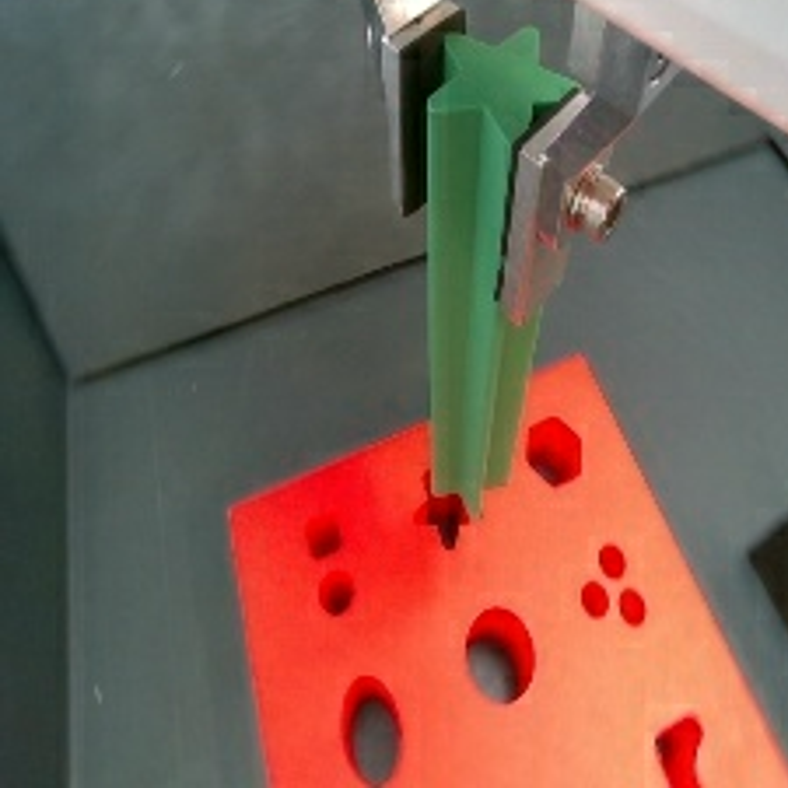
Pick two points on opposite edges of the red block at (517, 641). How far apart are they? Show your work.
Actual size ≈ 23.0 cm
Opposite edges: (264, 751), (688, 568)
Size in the image = √((688 − 264)² + (751 − 568)²) = 462 px
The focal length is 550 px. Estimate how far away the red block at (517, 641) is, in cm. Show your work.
Depth = focal length × actual size / size in the image = 550 × 23.0 / 462 = 27.4 cm
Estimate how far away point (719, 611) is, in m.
0.341
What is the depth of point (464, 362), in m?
0.170
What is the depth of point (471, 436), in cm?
18.4
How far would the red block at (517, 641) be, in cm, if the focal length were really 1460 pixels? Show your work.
Depth = focal length × actual size / size in the image = 1460 × 23.0 / 462 = 72.7 cm
